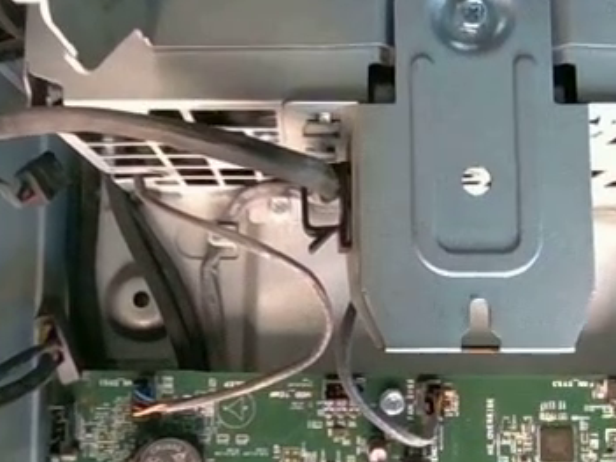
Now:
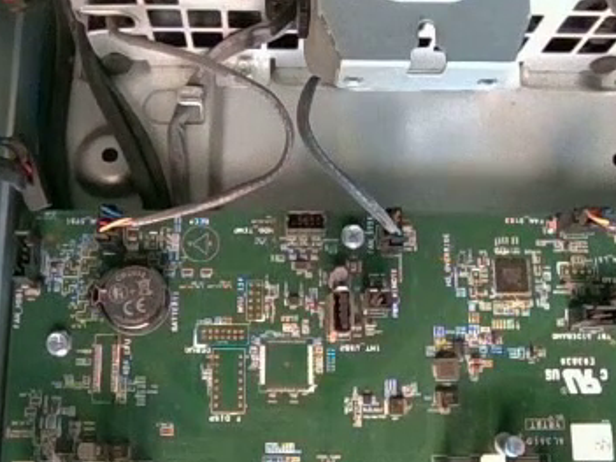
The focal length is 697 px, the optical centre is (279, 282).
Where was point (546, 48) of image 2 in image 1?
[608, 185]
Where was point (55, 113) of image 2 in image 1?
[83, 252]
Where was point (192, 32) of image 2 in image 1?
[224, 179]
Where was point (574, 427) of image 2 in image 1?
out of view
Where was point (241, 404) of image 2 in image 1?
out of view
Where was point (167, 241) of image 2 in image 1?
[202, 405]
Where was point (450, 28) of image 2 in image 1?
[506, 308]
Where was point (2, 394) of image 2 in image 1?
out of view
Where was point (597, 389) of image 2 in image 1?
out of view
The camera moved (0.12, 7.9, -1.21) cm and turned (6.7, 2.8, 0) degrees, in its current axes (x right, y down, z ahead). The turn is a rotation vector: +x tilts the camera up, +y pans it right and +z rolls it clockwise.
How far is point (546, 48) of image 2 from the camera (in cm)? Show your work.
Match in image 1: (608, 185)
Lens distortion: small
With the camera's turn undone = (608, 185) rotated by (-6.7, -2.8, 0) degrees = (564, 268)
Parallax in y = 268 - 48 = 220 px
Pixels from centre = 268 - 282 = -14 px
Depth = (focal length × move down - pixels from centre × move ahead) / parallax = (697 × 7.9 - (-14) × (-1.21)) / 220 = (5506.3 - 16.94) / 220 = 5489.36 / 220 = 25.0 cm
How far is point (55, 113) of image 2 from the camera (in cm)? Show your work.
Match in image 1: (83, 252)
Lens distortion: small
With the camera's turn undone = (83, 252) rotated by (-6.7, -2.8, 0) degrees = (45, 334)
Parallax in y = 334 - 113 = 221 px
Pixels from centre = 334 - 282 = 52 px
Depth = (focal length × move down - pixels from centre × move ahead) / parallax = (697 × 7.9 - 52 × (-1.21)) / 221 = (5506.3 - (-62.92)) / 221 = 5569.22 / 221 = 25.2 cm
